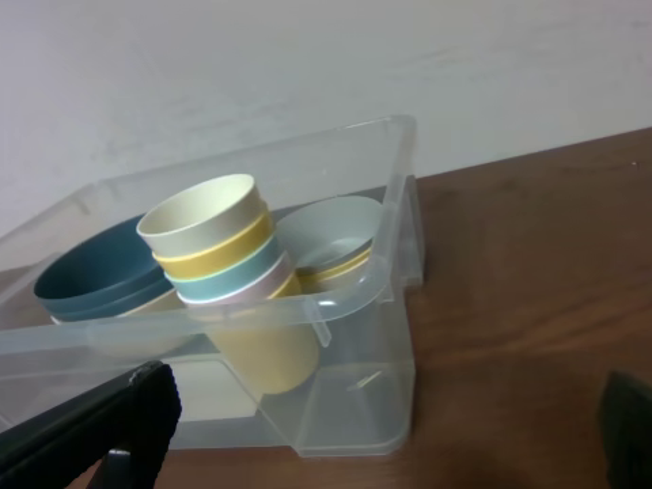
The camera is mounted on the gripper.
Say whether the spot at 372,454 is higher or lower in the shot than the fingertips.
Lower.

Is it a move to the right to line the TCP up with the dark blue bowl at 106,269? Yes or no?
No.

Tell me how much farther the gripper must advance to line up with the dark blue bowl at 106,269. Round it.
31 cm.

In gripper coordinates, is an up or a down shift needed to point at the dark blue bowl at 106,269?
Down.

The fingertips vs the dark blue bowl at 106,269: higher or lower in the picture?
Lower.

